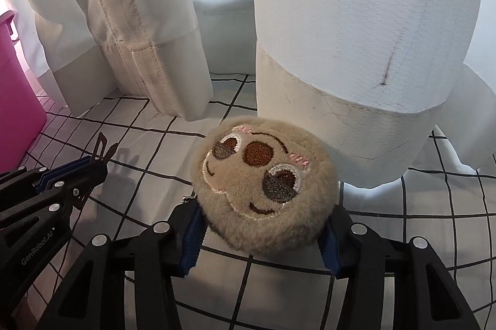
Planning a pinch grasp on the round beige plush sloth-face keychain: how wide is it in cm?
About 5.9 centimeters.
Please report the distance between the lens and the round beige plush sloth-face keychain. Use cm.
8.3 centimeters.
